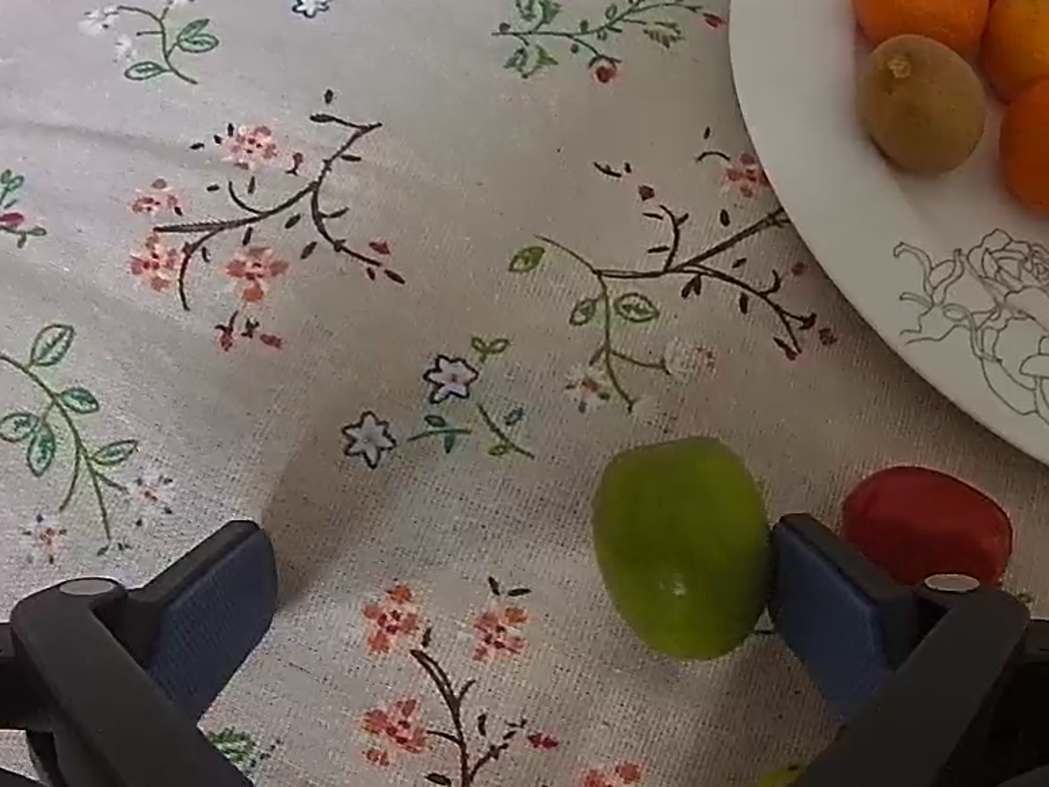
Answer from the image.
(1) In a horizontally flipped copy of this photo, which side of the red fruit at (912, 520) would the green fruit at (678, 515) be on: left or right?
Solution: Right.
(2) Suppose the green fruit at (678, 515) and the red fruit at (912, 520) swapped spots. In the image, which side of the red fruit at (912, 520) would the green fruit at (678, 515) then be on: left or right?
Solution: Right.
